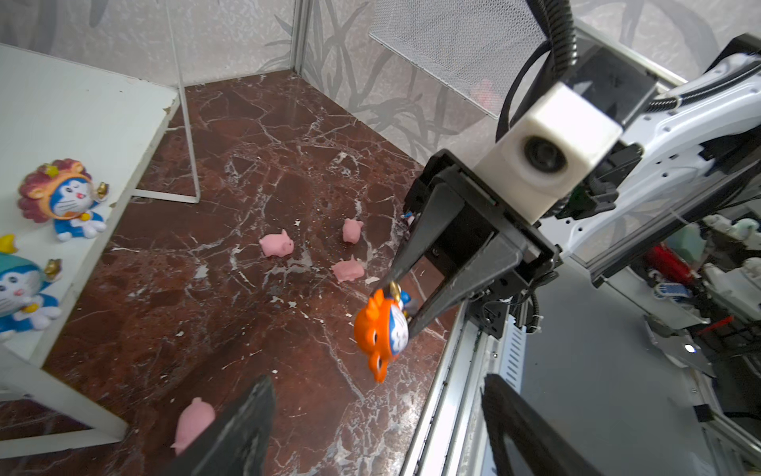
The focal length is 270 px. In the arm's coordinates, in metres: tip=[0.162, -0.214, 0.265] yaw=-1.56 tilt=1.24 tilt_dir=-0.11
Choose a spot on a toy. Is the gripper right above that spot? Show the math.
Toy: at (382, 329)
Spot straight below the gripper: (289, 466)
Offset right in the image ≈ 0.010 m
Offset up in the image ≈ 0.032 m
Image right, in the arm's axes = (cos(yaw), sin(yaw)) = (cos(-1.56), sin(-1.56)) = (0.011, -1.000)
Image up, in the arm's axes = (-sin(yaw), cos(yaw)) = (1.000, 0.011)
Move = offset right · image right + offset up · image up = 0.010 · (0.011, -1.000) + 0.032 · (1.000, 0.011) = (0.032, -0.010) m
Target = tip + move = (0.162, -0.214) + (0.032, -0.010) = (0.194, -0.224) m
Distance to move = √(0.032² + (-0.010)²) = 0.034 m
Lined up (within 0.02 m)? 0.034 ≥ 0.02, so no
